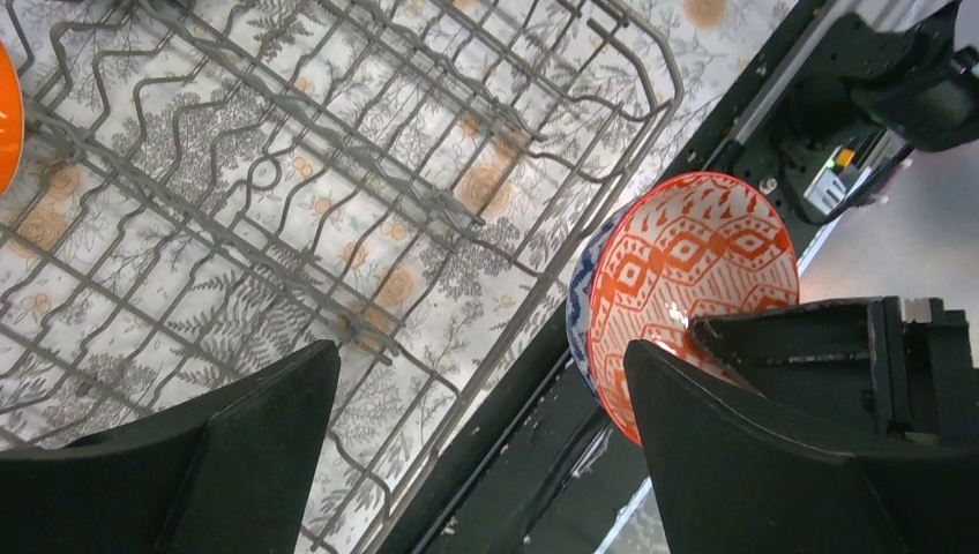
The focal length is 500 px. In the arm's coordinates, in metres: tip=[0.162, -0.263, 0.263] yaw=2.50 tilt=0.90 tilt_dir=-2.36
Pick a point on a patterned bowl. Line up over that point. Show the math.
Patterned bowl: pixel (699, 256)
Spot straight below the gripper: (429, 310)
Error right in the picture ≈ 0.120 m
Error up in the picture ≈ 0.033 m
Picture right, in the arm's axes = (cos(yaw), sin(yaw)) = (cos(2.50), sin(2.50)) = (-0.801, 0.598)
Picture up, in the arm's axes = (-sin(yaw), cos(yaw)) = (-0.598, -0.801)
Move = error right * picture right + error up * picture up = 0.120 * (-0.801, 0.598) + 0.033 * (-0.598, -0.801) = (-0.116, 0.045) m
Target = tip + move = (0.162, -0.263) + (-0.116, 0.045) = (0.046, -0.218) m
Length of the move = sqrt((-0.116)^2 + 0.045^2) = 0.124 m
Lined up already (within 0.02 m)? 0.124 >= 0.02, so no
